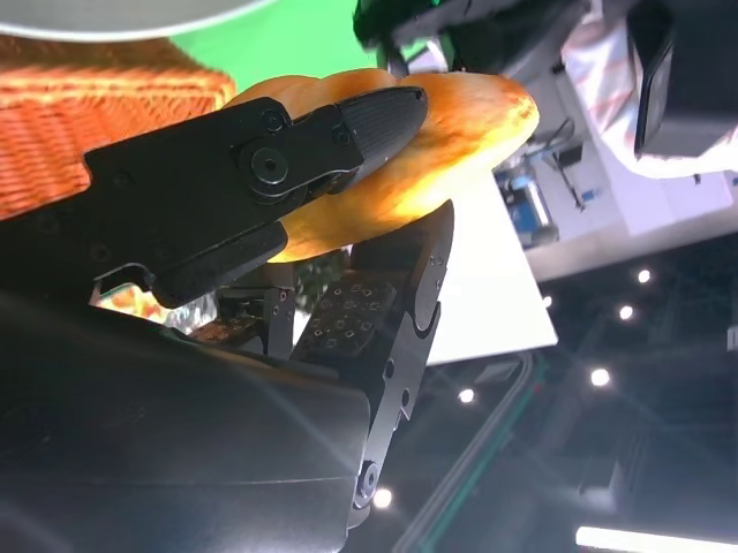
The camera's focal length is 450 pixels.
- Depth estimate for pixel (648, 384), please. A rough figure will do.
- 306 centimeters
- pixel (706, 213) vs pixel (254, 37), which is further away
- pixel (706, 213)
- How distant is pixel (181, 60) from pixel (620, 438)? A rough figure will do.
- 325 centimeters
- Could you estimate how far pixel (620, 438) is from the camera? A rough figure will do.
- 280 centimeters
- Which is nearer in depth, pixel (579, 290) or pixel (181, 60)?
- pixel (181, 60)
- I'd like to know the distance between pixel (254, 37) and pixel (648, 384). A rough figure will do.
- 347 centimeters
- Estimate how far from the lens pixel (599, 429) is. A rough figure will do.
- 293 centimeters
